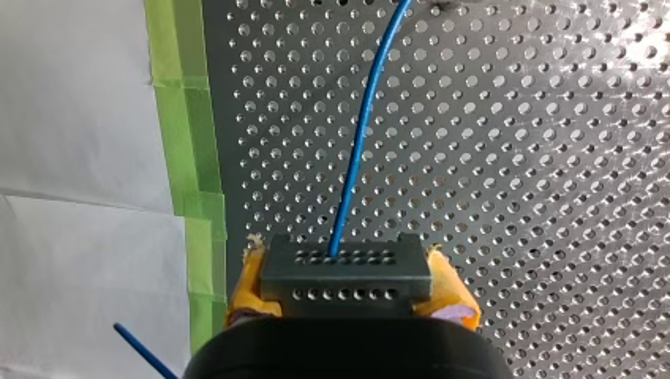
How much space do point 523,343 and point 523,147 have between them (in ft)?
0.594

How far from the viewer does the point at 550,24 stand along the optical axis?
13.51 inches

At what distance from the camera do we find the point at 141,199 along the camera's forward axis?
454mm

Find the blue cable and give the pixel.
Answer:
(364,135)

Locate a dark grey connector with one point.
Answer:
(346, 261)

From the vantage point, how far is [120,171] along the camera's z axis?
448 millimetres

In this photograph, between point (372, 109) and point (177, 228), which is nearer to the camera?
point (372, 109)

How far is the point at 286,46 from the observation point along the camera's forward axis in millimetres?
381

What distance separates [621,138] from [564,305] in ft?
0.487

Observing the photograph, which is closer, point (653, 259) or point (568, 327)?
point (653, 259)

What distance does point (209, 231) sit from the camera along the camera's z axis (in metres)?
0.451

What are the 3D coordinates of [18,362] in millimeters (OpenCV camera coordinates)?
(-399, 200, 595)

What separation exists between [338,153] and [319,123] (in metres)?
0.030

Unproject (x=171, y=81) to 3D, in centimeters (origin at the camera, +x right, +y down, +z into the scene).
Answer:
(-14.2, -10.4, 40.8)

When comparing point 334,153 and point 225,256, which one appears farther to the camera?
point 225,256

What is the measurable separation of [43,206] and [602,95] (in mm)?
513

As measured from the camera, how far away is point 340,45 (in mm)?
374

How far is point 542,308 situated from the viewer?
1.369ft

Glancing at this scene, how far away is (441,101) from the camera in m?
0.374
